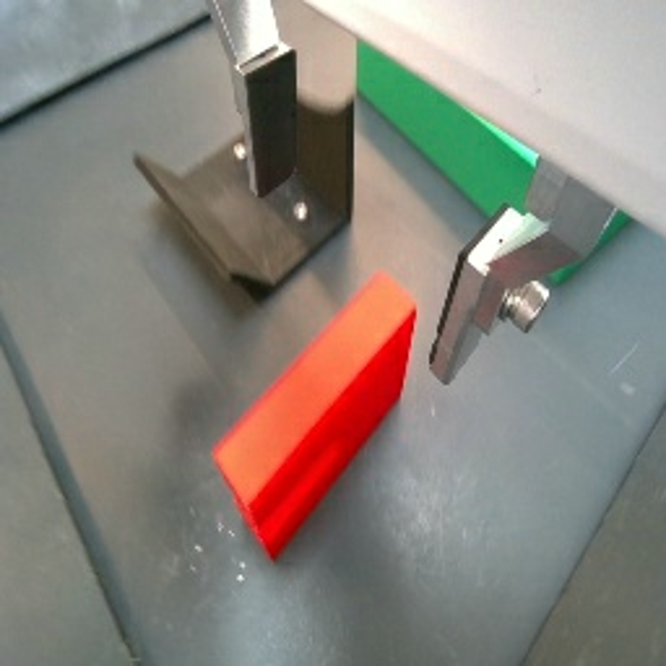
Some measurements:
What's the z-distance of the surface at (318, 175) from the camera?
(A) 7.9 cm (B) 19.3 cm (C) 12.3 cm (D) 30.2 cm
(D)

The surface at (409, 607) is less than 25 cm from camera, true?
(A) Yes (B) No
(A)

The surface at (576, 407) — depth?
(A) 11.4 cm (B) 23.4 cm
(B)

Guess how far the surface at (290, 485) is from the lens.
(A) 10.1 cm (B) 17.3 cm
(B)

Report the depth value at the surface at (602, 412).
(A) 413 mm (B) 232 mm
(B)

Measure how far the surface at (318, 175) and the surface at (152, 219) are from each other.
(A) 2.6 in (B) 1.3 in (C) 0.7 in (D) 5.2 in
(D)

